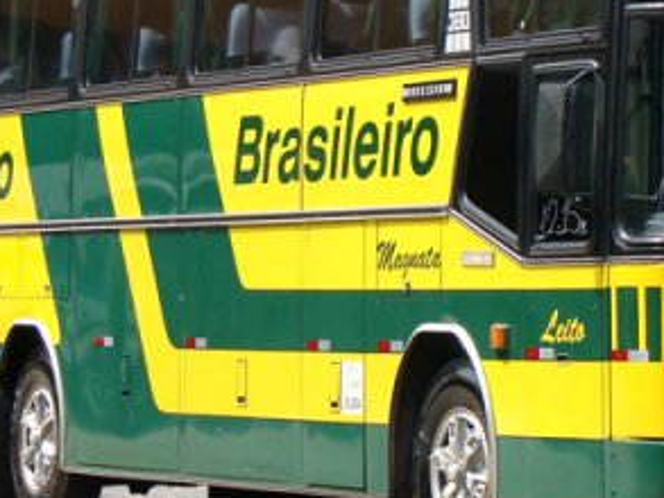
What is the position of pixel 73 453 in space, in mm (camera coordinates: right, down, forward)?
(-1486, 1181, 18833)

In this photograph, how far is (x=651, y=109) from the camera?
13.8 meters

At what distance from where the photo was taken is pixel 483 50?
14853mm

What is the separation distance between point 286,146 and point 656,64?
3179 mm

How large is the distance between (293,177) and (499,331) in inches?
86.8

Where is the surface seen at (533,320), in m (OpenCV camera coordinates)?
(0.90, 0.32, 14.46)

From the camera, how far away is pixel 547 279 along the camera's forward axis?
1435 centimetres

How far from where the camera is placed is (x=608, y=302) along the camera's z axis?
14.0 meters

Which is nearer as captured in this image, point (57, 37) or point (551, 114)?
point (551, 114)

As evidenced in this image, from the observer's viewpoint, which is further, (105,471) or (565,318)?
(105,471)

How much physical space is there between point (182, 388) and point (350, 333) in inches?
77.4

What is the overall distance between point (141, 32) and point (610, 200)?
16.3 feet

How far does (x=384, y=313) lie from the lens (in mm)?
15701

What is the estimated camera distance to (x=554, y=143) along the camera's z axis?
14284mm

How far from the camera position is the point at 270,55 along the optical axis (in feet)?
55.3

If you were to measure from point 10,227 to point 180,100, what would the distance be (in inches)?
94.1

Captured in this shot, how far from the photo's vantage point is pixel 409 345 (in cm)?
1544

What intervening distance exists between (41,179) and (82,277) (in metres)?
0.78

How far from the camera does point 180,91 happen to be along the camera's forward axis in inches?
697

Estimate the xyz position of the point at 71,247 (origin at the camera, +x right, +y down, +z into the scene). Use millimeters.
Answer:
(-1511, -7, 18954)
